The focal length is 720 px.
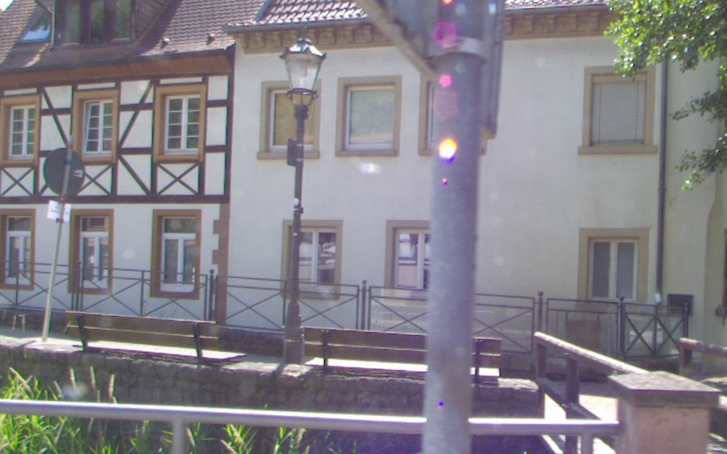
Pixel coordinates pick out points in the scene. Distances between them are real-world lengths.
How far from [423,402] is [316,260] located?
8.50 m

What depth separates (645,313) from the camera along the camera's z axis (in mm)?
12793

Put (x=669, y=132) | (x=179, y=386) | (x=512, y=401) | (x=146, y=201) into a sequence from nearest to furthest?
(x=512, y=401) < (x=179, y=386) < (x=669, y=132) < (x=146, y=201)

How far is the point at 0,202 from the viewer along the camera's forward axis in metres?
19.0

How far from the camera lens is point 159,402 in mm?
7926

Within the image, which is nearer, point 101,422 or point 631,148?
point 101,422

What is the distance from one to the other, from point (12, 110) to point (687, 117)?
52.3ft

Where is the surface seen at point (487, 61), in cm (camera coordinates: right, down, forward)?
(34, -43, 199)

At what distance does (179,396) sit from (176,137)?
10.3m

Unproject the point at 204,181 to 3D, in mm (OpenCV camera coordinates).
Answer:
(-3450, -943, 16477)

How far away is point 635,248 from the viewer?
1314 cm

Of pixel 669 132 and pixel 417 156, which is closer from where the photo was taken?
pixel 669 132

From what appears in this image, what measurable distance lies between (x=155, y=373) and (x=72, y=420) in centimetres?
94

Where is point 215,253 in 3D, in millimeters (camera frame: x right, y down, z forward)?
(-3214, 569, 16230)

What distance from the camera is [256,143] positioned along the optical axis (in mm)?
16052

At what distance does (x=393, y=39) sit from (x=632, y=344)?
33.9ft

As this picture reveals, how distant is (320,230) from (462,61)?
1357cm

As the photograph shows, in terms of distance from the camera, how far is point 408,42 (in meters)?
1.87

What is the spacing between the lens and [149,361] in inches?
314

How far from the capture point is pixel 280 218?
51.5 feet

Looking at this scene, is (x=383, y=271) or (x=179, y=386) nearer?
(x=179, y=386)

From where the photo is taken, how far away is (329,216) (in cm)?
1528

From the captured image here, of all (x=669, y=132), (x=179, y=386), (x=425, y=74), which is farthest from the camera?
(x=669, y=132)
